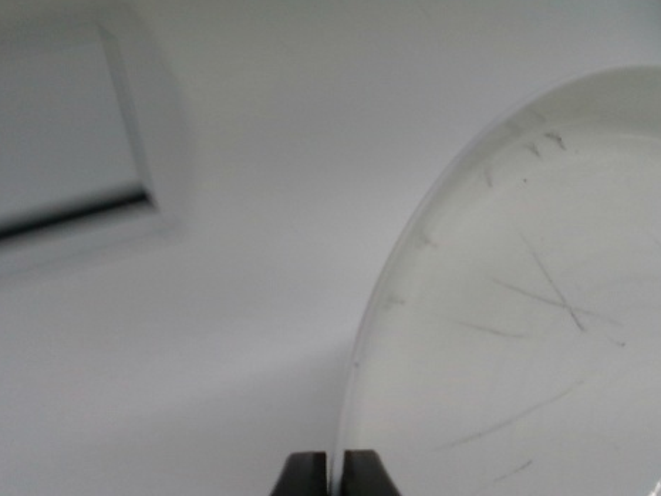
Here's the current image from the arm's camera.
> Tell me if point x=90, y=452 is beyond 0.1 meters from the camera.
yes
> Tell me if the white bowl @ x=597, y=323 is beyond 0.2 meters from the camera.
no
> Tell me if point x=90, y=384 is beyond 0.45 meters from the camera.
no
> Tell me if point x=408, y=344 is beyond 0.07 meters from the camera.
yes
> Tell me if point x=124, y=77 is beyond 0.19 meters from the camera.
yes
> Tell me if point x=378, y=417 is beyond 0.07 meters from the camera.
yes
